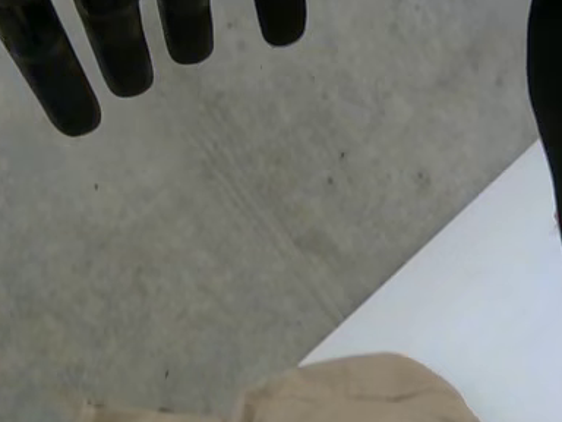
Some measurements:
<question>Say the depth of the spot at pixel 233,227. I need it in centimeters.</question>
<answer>~70.1 centimeters</answer>
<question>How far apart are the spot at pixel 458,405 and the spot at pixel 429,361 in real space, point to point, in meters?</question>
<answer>~0.132 meters</answer>
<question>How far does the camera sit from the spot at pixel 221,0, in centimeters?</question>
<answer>~72.0 centimeters</answer>
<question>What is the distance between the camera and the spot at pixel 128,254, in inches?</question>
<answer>~25.9 inches</answer>
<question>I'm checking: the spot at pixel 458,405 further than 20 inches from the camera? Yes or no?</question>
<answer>No</answer>
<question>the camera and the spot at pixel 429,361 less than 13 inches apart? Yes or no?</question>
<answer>No</answer>
